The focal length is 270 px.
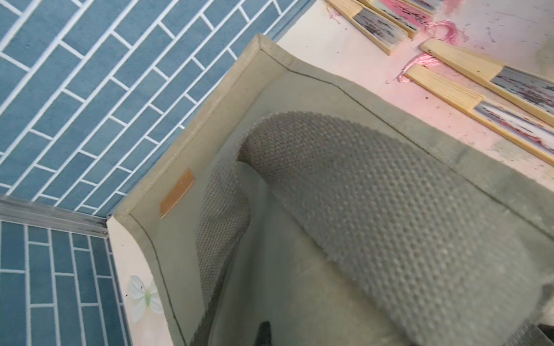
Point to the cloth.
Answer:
(337, 205)

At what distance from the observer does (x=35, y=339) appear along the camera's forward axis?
1.427 ft

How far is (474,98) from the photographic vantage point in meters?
0.358

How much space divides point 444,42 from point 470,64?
0.052 metres

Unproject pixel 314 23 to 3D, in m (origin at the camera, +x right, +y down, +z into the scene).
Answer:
(0.074, -0.272, 0.527)

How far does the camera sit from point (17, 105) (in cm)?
43.0

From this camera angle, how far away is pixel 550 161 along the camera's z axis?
303 millimetres

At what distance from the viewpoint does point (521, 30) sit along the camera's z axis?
359 mm

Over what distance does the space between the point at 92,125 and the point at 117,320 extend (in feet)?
1.203

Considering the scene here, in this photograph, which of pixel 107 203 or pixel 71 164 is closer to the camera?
pixel 71 164

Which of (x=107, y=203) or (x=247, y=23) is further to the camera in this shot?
(x=107, y=203)

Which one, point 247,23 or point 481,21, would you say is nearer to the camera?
point 481,21

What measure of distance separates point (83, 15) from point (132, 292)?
1.480 ft

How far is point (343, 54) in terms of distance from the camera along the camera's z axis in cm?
47.4

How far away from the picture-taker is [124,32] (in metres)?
0.440

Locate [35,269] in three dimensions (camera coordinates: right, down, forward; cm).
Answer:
(-44.7, 16.6, 50.0)

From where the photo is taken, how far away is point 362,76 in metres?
0.443

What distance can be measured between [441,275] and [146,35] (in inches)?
21.00
